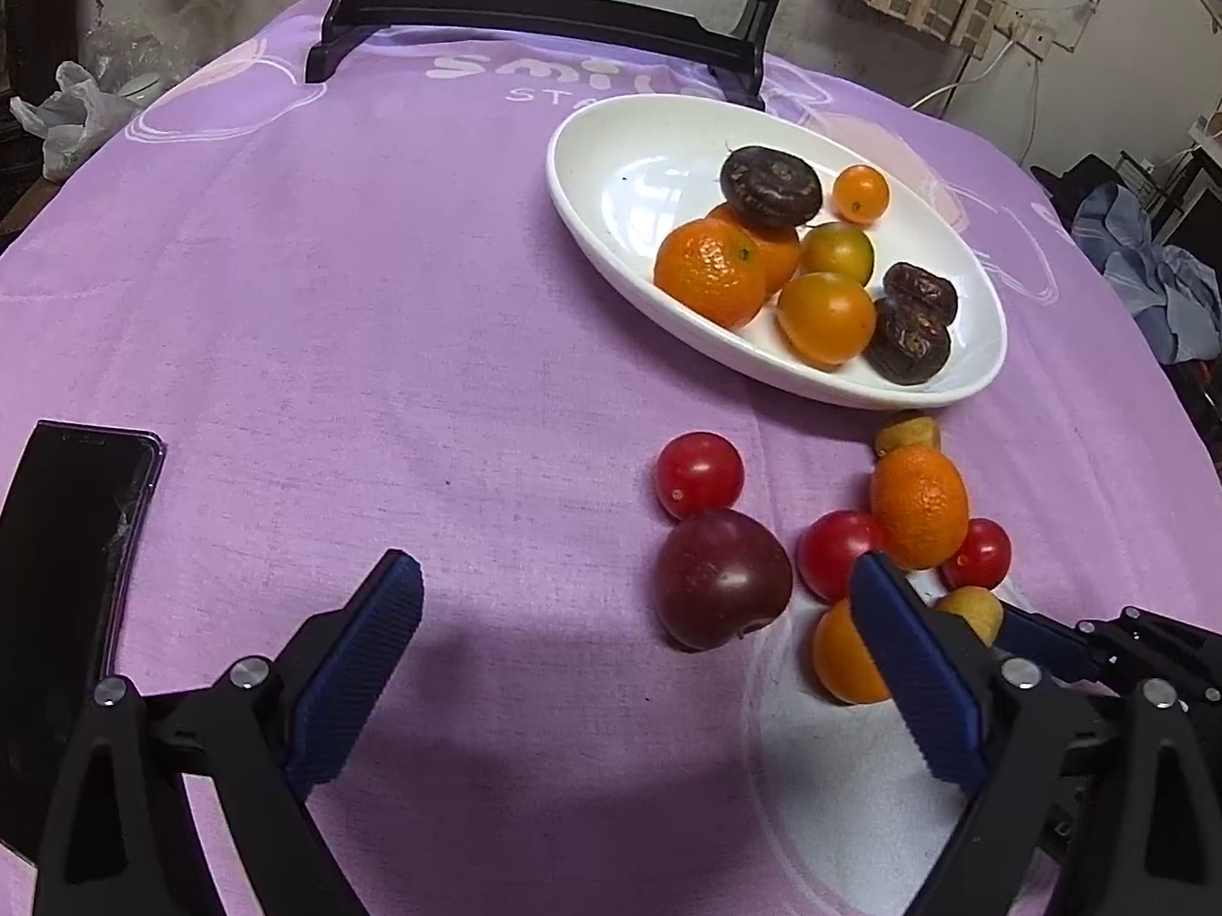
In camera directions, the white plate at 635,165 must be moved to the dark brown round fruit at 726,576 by 1 inch right, 7 inches down and 6 inches back.
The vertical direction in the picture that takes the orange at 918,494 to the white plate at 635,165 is up.
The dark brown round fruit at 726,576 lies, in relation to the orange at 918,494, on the left side of it in the image.
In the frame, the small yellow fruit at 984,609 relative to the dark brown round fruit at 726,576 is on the right.
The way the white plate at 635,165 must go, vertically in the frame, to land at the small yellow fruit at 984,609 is down.
